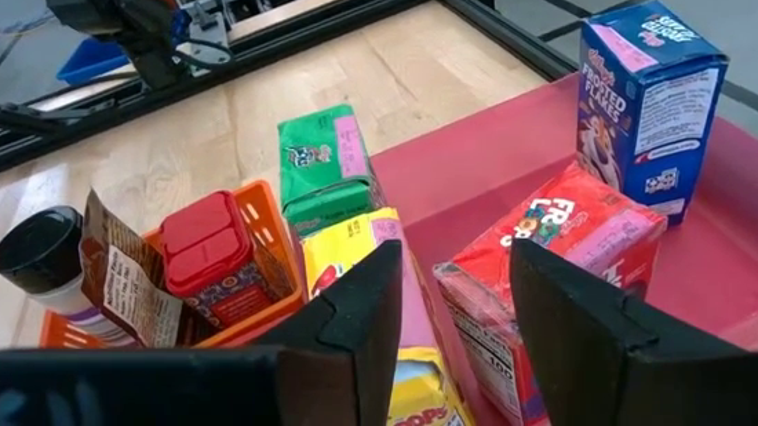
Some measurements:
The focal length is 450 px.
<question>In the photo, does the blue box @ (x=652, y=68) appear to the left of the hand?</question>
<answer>no</answer>
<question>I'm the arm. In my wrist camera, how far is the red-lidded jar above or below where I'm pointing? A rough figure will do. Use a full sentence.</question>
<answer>In the end effector's frame, the red-lidded jar's up/down displacement from the approach line is 7 cm down.</answer>
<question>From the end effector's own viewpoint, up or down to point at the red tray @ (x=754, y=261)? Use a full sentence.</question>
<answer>Going by the hand-eye camera, the hand must shift toward the red tray @ (x=754, y=261) down.</answer>
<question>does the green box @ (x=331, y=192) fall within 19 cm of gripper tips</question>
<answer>yes</answer>
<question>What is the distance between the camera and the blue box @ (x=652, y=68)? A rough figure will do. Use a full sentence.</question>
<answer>From the lens, the blue box @ (x=652, y=68) is about 21 cm away.</answer>
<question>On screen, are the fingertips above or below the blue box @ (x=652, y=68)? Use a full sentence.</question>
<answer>The fingertips appear below the blue box @ (x=652, y=68) in the picture.</answer>
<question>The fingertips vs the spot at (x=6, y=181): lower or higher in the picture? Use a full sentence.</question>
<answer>The fingertips are lower in the picture.</answer>
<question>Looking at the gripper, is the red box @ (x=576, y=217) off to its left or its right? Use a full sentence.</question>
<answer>To grasp the red box @ (x=576, y=217), the jaws have to slide right.</answer>
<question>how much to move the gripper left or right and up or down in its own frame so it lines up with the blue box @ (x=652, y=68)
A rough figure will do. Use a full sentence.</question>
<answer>To center the blue box @ (x=652, y=68) on the tool axis, the gripper moves 10 cm right and 3 cm up.</answer>
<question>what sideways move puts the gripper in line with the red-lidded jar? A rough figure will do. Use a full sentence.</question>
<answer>Lining my fingers up with the red-lidded jar takes a sideways move of 12 cm left.</answer>
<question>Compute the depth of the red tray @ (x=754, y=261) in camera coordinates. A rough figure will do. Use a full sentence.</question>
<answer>From the viewpoint of this photo, the red tray @ (x=754, y=261) is 25 cm away.</answer>
